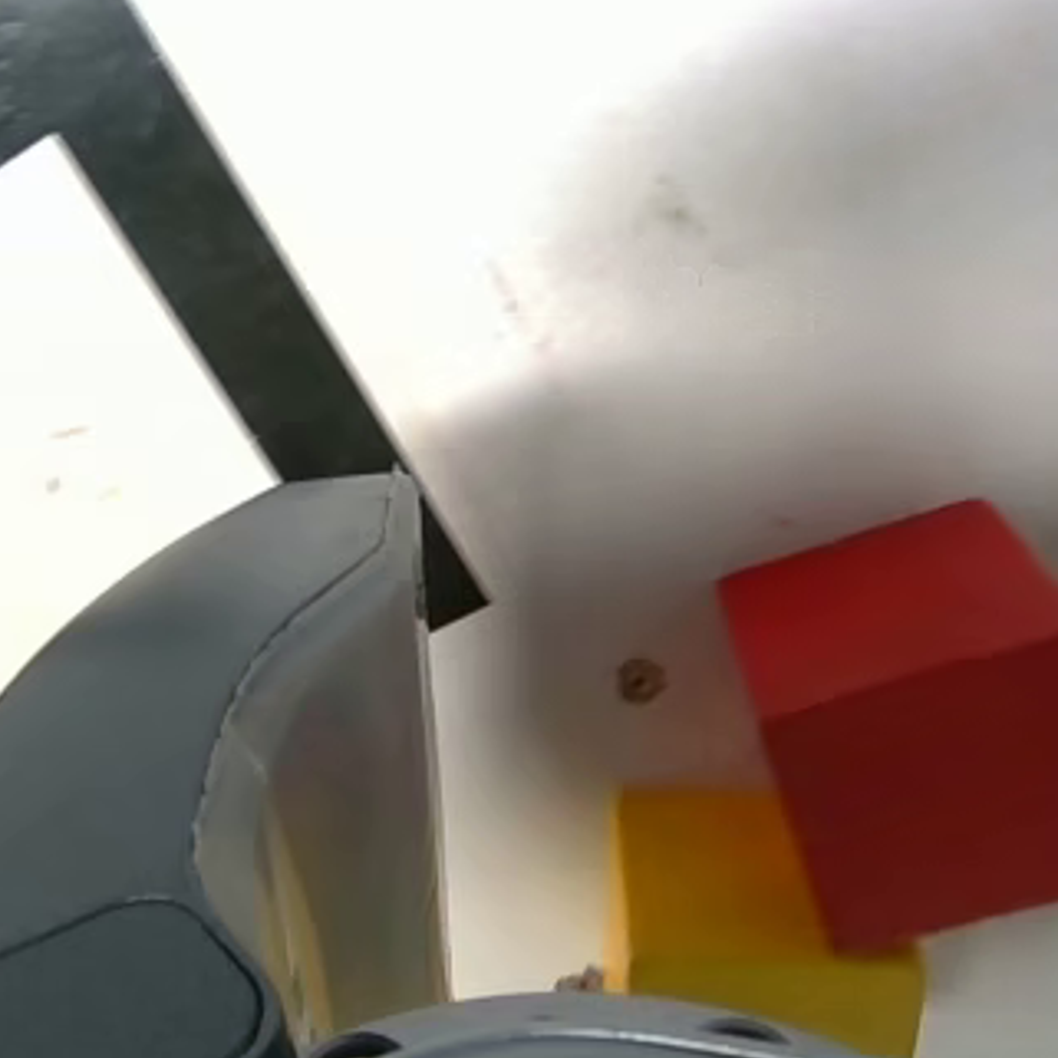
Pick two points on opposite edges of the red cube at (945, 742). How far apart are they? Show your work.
Physical size: about 5.4 cm
Edge pixels: (878, 527), (999, 911)
Size in the image = sqrt((999 - 878)^2 + (911 - 527)^2) = 403 px
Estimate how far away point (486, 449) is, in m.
0.185
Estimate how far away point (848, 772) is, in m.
0.160
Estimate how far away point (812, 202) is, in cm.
16.7
